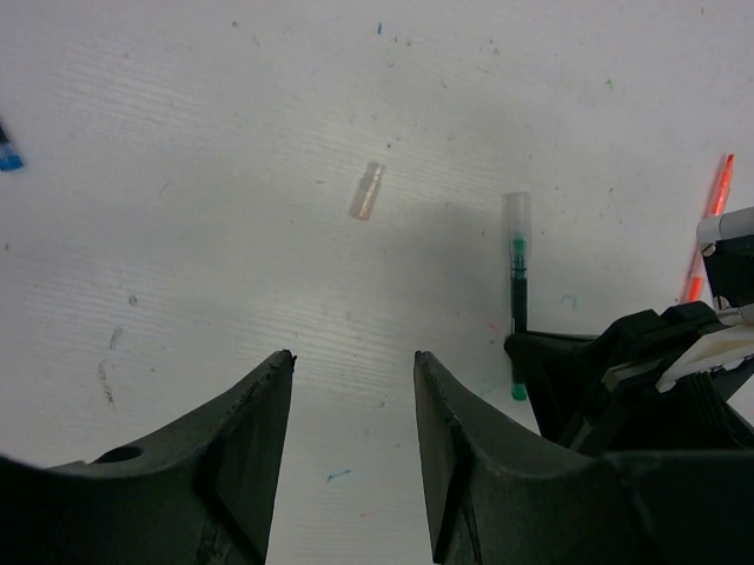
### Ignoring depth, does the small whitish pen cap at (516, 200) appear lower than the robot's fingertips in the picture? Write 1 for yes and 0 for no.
0

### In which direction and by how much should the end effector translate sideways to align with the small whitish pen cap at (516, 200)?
right: 95 mm

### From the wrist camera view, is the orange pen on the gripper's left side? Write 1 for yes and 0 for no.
0

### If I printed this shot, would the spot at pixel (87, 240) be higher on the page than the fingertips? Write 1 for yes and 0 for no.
1

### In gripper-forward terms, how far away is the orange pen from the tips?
around 191 mm

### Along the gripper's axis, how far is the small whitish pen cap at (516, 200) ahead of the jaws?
around 158 mm

